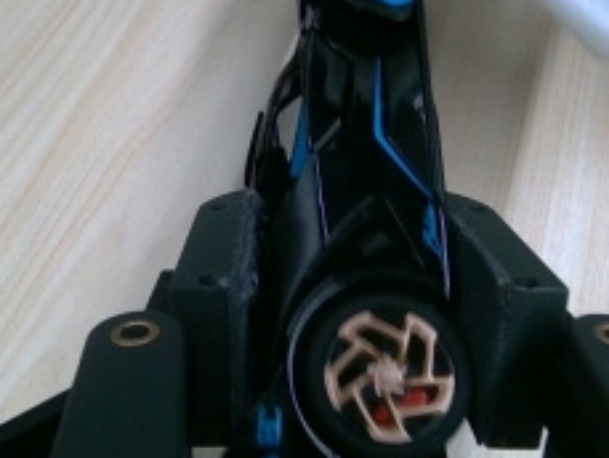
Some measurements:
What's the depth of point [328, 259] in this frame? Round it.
8 cm

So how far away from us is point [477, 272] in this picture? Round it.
8 cm

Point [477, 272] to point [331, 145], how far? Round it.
3 cm

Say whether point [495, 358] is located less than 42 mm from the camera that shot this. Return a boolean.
False

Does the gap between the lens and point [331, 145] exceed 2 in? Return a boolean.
True

